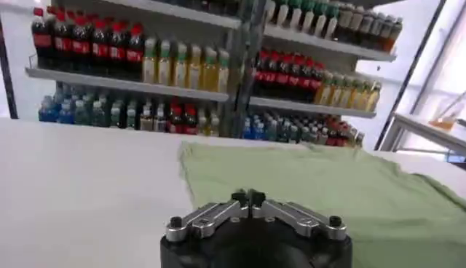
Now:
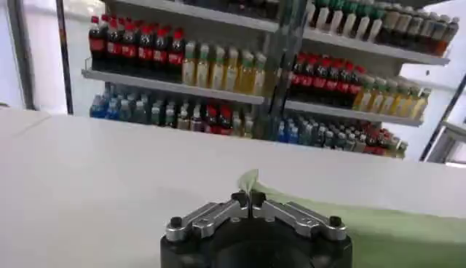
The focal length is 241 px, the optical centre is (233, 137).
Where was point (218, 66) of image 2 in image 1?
[181, 64]
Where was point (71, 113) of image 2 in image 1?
[15, 117]
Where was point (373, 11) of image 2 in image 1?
[328, 9]
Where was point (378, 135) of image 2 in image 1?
[338, 127]
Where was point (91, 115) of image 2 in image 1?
[40, 118]
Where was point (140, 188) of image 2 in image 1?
[93, 197]
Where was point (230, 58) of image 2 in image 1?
[193, 55]
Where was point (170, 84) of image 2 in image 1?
[130, 83]
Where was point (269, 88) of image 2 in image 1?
[233, 85]
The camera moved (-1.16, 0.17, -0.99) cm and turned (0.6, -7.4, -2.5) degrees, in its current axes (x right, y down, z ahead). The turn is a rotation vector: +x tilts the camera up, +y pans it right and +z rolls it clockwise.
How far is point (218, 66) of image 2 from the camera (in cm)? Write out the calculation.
Same point in image 1: (181, 64)
Lens distortion: small
Without the rotation = (181, 64) rotated by (-0.6, 7.4, 2.5) degrees = (216, 67)
Shift in x = 216 − 218 = -2 px, too small to triangulate
Depth by eye ≈ 119.5 cm
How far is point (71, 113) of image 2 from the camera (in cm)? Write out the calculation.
Same point in image 1: (15, 117)
Lens distortion: small
Without the rotation = (15, 117) rotated by (-0.6, 7.4, 2.5) degrees = (67, 113)
Shift in x = 67 − 71 = -4 px, too small to triangulate
Depth by eye ≈ 111.3 cm
